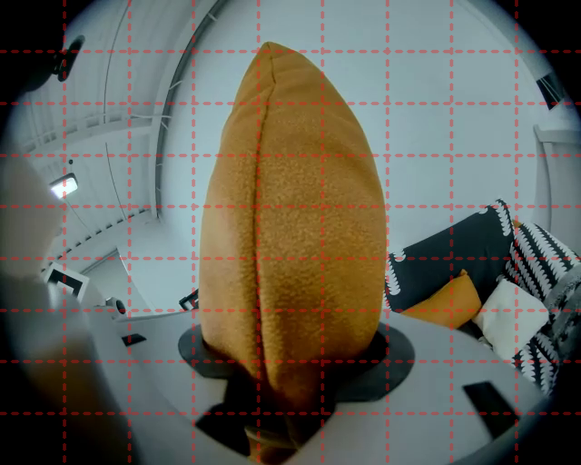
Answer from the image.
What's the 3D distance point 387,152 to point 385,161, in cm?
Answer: 3.4
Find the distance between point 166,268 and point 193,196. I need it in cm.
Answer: 174.8
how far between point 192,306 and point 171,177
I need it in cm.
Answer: 157.9
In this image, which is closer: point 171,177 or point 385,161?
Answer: point 385,161
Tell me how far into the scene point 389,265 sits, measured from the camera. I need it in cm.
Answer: 49.6
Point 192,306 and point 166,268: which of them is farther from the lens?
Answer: point 166,268
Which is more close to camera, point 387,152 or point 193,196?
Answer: point 387,152
